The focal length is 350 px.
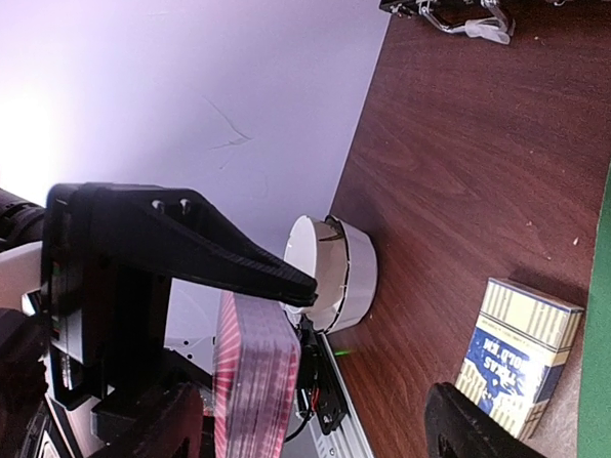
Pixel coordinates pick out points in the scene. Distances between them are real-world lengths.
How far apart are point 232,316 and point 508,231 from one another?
20.1 cm

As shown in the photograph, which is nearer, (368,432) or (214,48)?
(368,432)

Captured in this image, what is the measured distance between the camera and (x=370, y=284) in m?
0.368

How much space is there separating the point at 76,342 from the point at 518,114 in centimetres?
29.3

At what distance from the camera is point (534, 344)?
160 millimetres

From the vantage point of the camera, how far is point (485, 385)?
18.8 cm

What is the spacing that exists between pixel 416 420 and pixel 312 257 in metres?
0.196

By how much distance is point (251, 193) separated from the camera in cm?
56.1

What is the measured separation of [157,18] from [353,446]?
621mm

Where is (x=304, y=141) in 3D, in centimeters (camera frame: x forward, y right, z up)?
(53.2, -0.1, 13.6)

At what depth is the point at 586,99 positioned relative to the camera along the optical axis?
0.510ft

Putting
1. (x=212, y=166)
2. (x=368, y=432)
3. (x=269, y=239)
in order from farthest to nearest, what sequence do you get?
1. (x=269, y=239)
2. (x=212, y=166)
3. (x=368, y=432)

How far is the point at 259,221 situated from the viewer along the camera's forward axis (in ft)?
1.925

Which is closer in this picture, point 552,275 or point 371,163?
point 552,275

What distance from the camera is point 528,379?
158 millimetres

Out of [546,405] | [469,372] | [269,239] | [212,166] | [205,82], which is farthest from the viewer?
[269,239]

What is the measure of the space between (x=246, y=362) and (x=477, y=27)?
30.4cm

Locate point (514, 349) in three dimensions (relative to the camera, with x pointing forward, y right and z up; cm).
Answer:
(17.4, 12.4, -7.3)

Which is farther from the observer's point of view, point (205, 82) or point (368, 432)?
point (205, 82)

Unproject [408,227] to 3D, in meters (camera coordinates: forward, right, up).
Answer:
(0.336, 0.102, 0.001)

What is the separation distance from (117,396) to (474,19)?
1.249 ft

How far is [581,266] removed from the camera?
0.511 feet

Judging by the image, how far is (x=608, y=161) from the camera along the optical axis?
0.469 feet
